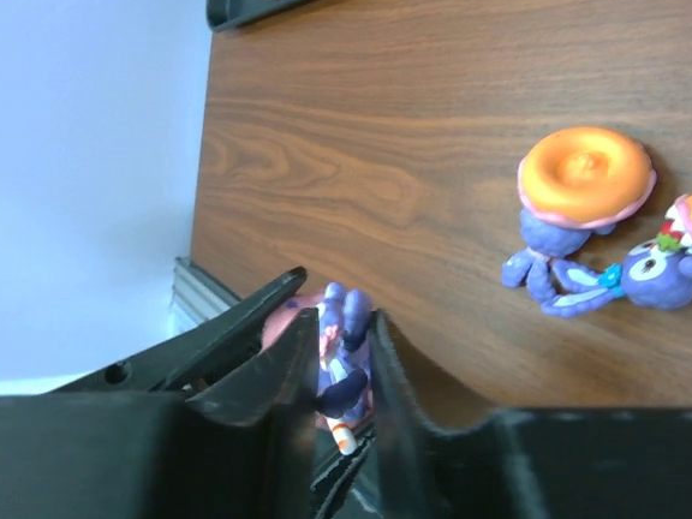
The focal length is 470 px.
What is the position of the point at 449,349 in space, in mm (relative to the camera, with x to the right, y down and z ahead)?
(74, 64, 335)

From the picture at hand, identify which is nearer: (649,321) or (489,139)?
(649,321)

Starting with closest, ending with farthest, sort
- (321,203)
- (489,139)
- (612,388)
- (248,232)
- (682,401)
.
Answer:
(682,401)
(612,388)
(489,139)
(321,203)
(248,232)

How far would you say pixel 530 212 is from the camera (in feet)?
0.788

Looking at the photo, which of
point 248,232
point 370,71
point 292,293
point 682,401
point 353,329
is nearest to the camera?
point 353,329

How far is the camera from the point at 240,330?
187mm

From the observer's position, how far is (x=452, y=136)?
33.0 cm

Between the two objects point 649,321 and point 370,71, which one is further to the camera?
point 370,71

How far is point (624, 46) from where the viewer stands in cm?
24.2

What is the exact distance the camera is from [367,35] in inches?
15.72

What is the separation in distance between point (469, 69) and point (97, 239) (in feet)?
1.863

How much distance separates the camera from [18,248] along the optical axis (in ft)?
2.020

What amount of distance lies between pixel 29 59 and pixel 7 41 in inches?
1.01

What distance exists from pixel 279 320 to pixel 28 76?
0.579 metres

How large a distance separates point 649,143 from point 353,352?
197mm

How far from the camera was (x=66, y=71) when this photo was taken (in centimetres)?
59.0

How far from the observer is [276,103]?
1.701ft

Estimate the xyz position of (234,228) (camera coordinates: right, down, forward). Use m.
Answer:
(-0.142, -0.039, 0.603)

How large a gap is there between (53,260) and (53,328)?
0.340ft

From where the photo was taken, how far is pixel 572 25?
263 mm

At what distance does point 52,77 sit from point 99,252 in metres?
0.236

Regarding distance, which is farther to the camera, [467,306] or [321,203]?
[321,203]

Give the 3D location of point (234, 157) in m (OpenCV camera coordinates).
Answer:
(-0.141, -0.129, 0.600)
